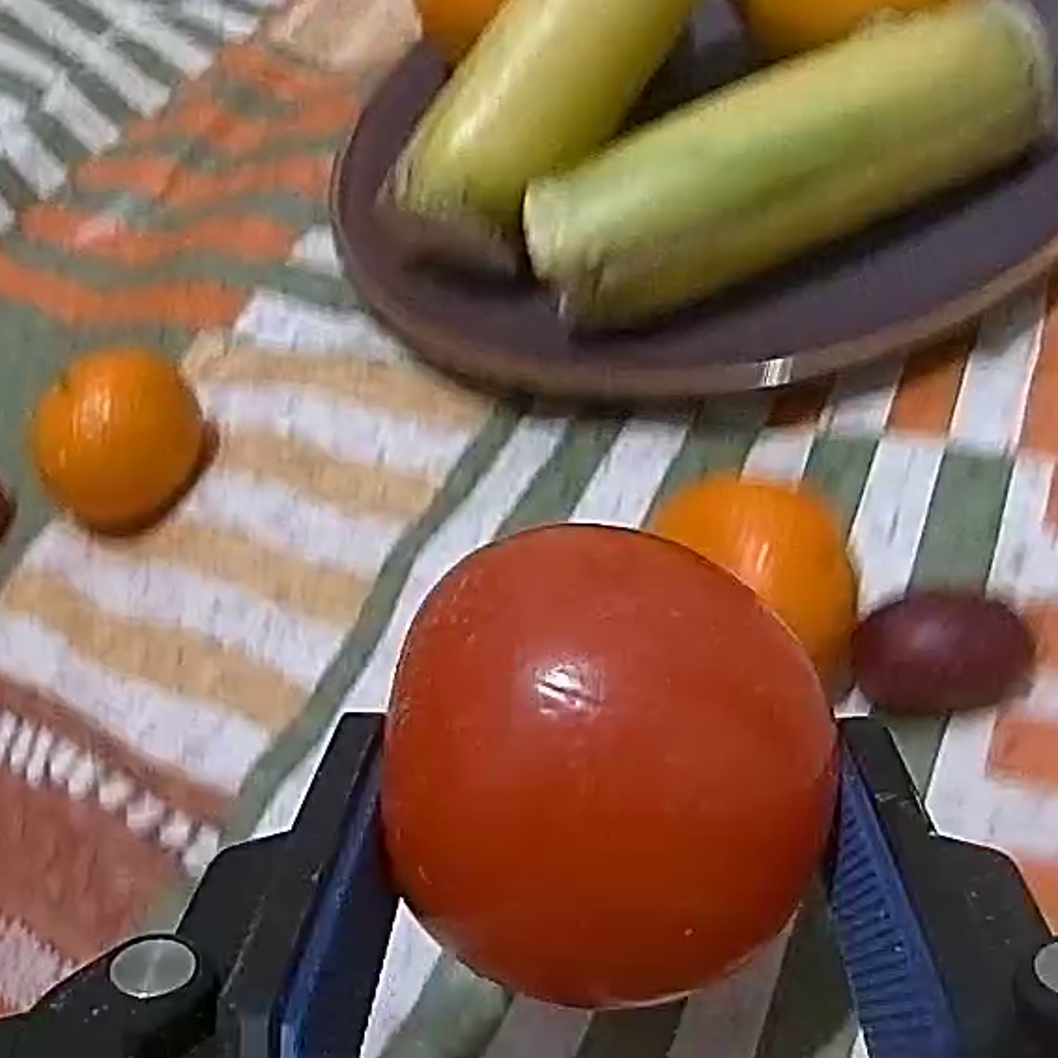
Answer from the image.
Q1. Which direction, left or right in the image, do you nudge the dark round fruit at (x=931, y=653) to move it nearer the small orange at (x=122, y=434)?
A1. left

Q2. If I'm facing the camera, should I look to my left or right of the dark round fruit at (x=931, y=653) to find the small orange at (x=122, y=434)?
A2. right

